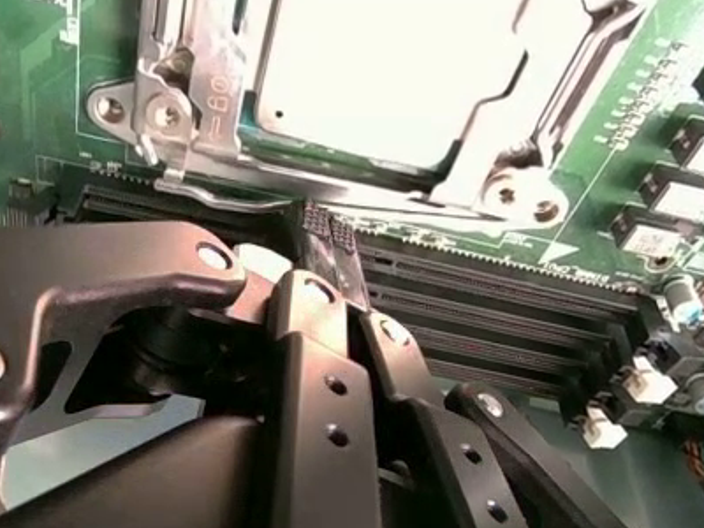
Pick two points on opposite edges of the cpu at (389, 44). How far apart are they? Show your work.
Actual size ~ 4.3 cm
Opposite edges: (273, 28), (517, 62)
Size in pixels = sqrt((517 - 273)**2 + (62 - 28)**2) = 246 px
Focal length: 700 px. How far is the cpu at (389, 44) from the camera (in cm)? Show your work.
Depth = focal length * actual size / size in pixels = 700 * 4.3 / 246 = 12.2 cm
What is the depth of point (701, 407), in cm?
18.3
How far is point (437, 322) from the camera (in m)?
0.178
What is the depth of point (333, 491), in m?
0.082
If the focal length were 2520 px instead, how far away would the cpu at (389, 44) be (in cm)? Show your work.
Depth = focal length * actual size / size in pixels = 2520 * 4.3 / 246 = 44.0 cm
